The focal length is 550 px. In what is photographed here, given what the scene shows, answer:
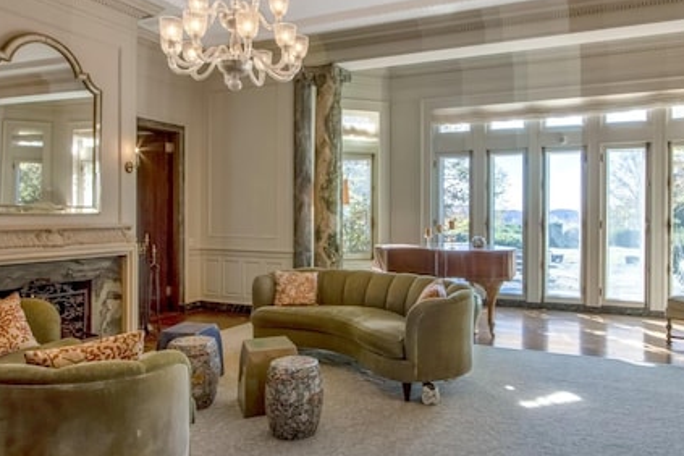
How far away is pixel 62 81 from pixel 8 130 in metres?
0.67

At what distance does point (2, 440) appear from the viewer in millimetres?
2209

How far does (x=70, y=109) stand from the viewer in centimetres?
518

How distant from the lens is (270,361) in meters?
3.60

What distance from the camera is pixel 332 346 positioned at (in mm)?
4713

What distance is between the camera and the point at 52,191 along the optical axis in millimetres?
5066

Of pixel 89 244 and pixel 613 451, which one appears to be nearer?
pixel 613 451

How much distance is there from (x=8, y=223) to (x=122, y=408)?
312cm

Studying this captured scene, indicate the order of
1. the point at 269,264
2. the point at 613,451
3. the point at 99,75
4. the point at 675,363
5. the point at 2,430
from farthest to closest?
the point at 269,264
the point at 99,75
the point at 675,363
the point at 613,451
the point at 2,430

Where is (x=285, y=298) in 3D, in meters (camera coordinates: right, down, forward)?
(-0.52, 0.66, 5.26)

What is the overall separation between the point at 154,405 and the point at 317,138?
465 centimetres

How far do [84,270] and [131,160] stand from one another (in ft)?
3.95

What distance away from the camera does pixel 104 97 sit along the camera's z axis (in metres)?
5.47

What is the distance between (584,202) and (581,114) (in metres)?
1.19

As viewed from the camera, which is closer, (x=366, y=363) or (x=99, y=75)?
(x=366, y=363)

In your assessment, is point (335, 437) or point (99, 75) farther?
point (99, 75)

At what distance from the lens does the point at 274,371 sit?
130 inches

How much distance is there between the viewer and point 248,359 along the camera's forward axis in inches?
144

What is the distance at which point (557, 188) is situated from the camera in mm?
7319

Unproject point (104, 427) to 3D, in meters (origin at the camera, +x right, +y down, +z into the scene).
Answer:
(-0.93, 0.78, 2.29)

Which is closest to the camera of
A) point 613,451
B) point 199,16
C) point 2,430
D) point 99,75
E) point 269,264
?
point 2,430

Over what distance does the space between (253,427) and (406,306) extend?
1.79 m

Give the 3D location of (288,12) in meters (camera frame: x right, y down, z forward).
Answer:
(-0.55, -2.28, 5.75)
